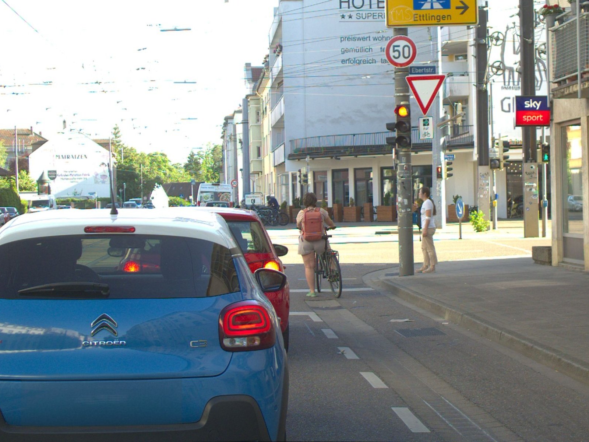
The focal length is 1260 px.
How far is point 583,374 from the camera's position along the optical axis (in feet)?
34.3

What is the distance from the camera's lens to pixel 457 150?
64183 mm

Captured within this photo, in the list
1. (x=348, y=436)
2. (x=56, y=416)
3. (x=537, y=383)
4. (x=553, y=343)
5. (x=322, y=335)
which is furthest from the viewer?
(x=322, y=335)

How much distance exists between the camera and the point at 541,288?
710 inches

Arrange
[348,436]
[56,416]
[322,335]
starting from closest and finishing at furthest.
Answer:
[56,416] < [348,436] < [322,335]

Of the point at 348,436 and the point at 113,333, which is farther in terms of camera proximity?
the point at 348,436

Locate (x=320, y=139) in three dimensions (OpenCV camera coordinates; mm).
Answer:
(1509, -4726, 73897)

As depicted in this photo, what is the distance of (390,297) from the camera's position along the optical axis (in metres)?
20.0

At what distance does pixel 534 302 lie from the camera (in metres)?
16.5

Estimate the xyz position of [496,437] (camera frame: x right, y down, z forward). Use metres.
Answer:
(1.33, 1.42, 8.33)

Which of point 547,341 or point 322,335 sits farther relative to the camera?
point 322,335

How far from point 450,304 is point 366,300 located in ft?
9.45

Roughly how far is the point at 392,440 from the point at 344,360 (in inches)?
163

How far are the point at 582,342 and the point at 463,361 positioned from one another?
1.19m

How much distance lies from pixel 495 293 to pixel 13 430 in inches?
515

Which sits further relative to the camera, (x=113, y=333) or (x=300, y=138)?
(x=300, y=138)

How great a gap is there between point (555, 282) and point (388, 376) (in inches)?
348

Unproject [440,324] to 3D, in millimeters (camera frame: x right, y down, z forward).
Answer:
(1801, 1268, 15537)

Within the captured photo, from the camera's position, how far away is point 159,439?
5542 mm

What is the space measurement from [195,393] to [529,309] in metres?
10.5

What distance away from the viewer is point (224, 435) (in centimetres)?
558

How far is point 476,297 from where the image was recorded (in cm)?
1757

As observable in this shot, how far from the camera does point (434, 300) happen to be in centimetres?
1771
